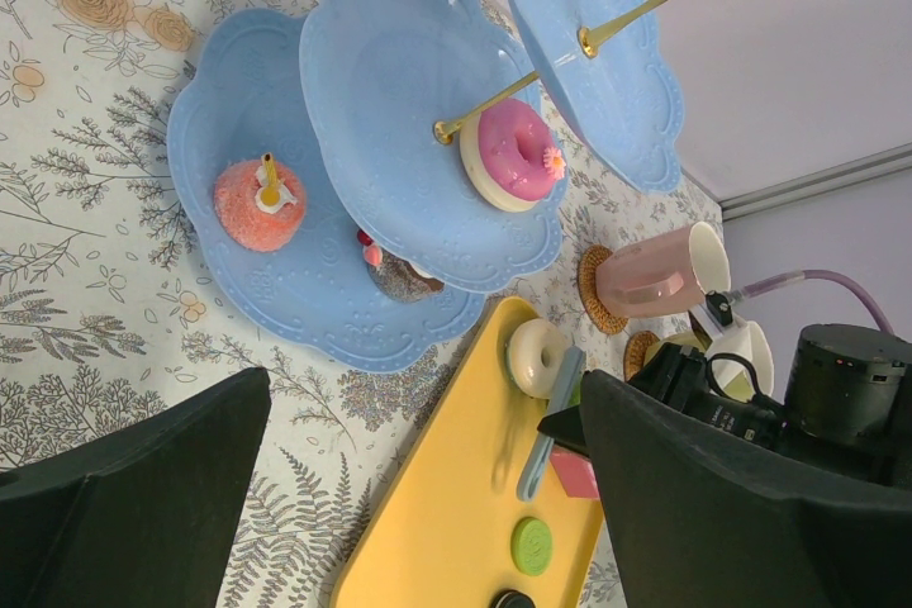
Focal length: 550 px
1. If you removed whichever of the pink doughnut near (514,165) or the pink mug is further right in the image, which would remain?
1) the pink doughnut 2) the pink mug
1
2. If this photo were mirrored left to right, would the pink mug end up on the left half?
1) yes 2) no
1
3. Would the lens need a shorter focus distance for the pink mug than for the pink doughnut?
1) yes 2) no
2
4. If an ultrasonic sensor beside the lens pinged both, which echo would return first: the pink mug or the pink doughnut?
1) the pink doughnut 2) the pink mug
1
